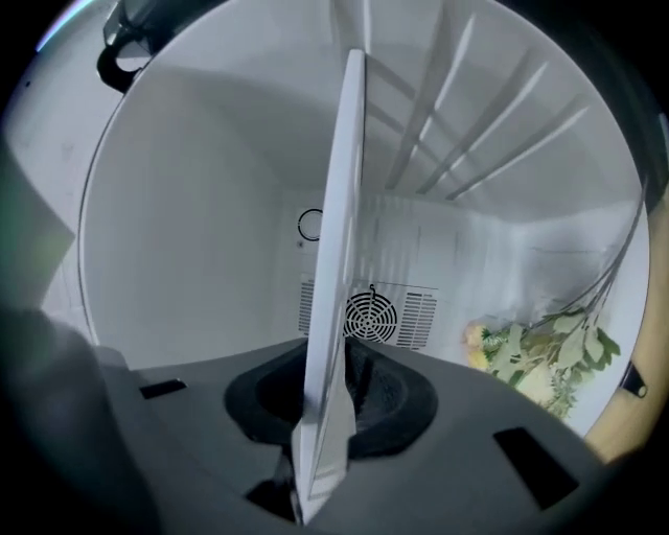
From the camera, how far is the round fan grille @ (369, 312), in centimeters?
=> 20.9 centimeters
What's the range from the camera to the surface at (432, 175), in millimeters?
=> 130 millimeters
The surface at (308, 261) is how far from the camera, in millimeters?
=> 209 millimeters
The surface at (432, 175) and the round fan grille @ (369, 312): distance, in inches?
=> 7.1 inches
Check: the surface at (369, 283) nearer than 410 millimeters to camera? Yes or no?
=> yes
